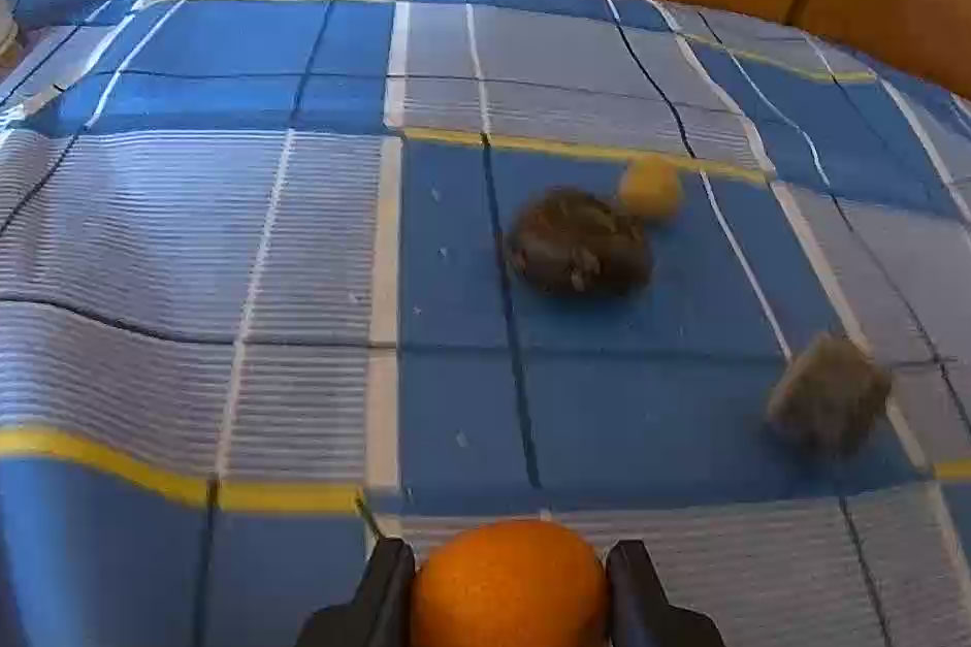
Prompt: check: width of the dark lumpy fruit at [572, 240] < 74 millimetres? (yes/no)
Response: Yes.

